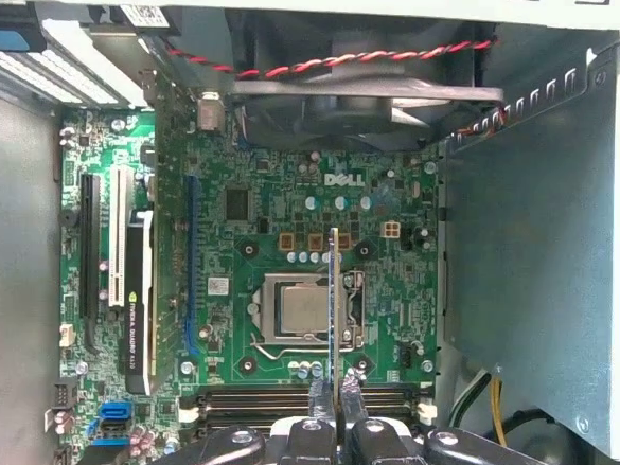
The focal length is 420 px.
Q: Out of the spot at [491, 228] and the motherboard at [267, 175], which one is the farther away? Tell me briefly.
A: My answer is the motherboard at [267, 175].
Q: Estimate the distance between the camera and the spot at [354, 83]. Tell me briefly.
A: 13.1 centimetres.
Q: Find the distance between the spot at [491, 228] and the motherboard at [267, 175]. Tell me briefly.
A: Around 13.8 centimetres.
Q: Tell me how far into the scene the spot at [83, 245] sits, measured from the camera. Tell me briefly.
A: Depth: 25.7 centimetres.
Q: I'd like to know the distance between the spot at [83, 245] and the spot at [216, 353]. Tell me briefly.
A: roughly 10.7 centimetres
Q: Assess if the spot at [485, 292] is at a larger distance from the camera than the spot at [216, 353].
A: no
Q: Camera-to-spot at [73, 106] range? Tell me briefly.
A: The spot at [73, 106] sits about 26.1 centimetres away.
